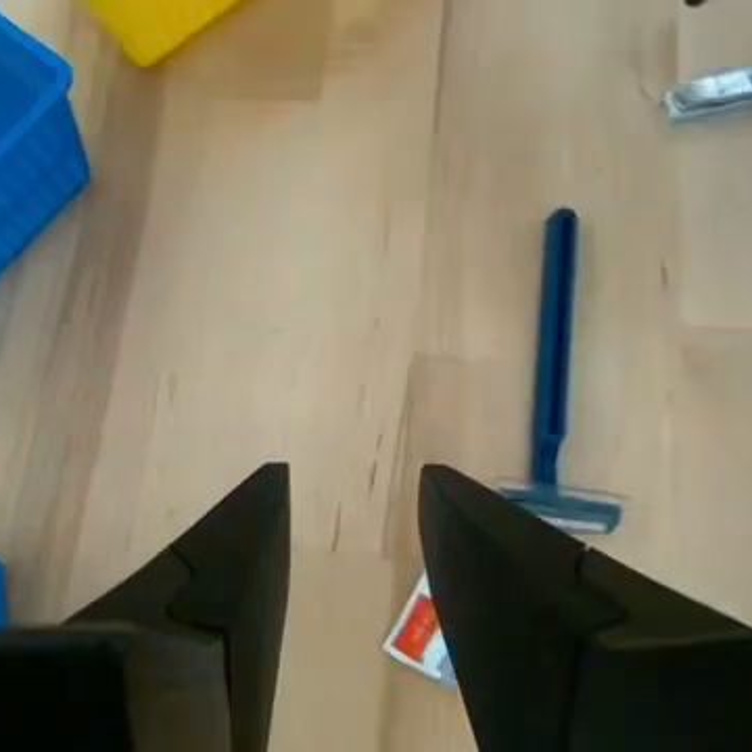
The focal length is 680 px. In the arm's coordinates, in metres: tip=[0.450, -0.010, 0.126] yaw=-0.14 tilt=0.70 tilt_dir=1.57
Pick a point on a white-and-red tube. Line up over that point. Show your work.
White-and-red tube: at (412, 629)
Where the gripper would land: (373, 564)
Gap right in the picture ≈ 0.012 m
Gap up in the picture ≈ -0.022 m
Picture right, in the arm's axes = (cos(yaw), sin(yaw)) = (cos(-0.14), sin(-0.14)) = (0.990, -0.140)
Picture up, in the arm's axes = (-sin(yaw), cos(yaw)) = (0.140, 0.990)
Move = gap right * picture right + gap up * picture up = 0.012 * (0.990, -0.140) + (-0.022) * (0.140, 0.990) = (0.009, -0.023) m
Target = tip + move = (0.450, -0.010) + (0.009, -0.023) = (0.459, -0.033) m
Length of the move = sqrt(0.009^2 + (-0.023)^2) = 0.025 m
Lined up before moving (within 0.02 m)? 0.025 >= 0.02, so no
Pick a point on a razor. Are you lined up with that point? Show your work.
Razor: at (554, 354)
Where the gripper would land: (373, 564)
Gap right in the picture ≈ 0.066 m
Gap up in the picture ≈ 0.069 m
Picture right, in the arm's axes = (cos(yaw), sin(yaw)) = (cos(-0.14), sin(-0.14)) = (0.990, -0.140)
Picture up, in the arm's axes = (-sin(yaw), cos(yaw)) = (0.140, 0.990)
Move = gap right * picture right + gap up * picture up = 0.066 * (0.990, -0.140) + 0.069 * (0.140, 0.990) = (0.075, 0.059) m
Target = tip + move = (0.450, -0.010) + (0.075, 0.059) = (0.525, 0.049) m
Length of the move = sqrt(0.075^2 + 0.059^2) = 0.095 m
Lined up (within 0.02 m)? 0.095 >= 0.02, so no
